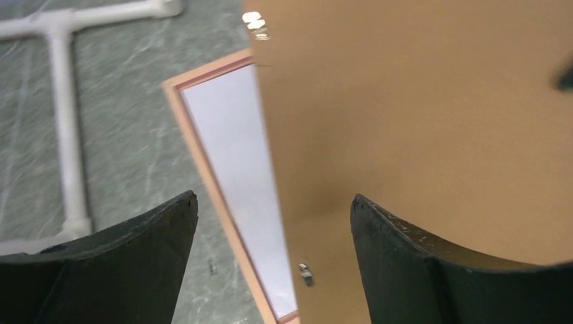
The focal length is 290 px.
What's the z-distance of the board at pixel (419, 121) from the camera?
24.0 cm

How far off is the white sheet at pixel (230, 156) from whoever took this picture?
48.1 cm

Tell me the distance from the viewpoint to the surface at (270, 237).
46.4 cm

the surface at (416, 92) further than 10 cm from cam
Yes

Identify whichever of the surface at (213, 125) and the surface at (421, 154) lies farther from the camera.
The surface at (213, 125)

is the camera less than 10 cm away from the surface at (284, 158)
No

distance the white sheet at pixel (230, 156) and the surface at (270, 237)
14.6 cm

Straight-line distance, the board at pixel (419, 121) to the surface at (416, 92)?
2.4 cm

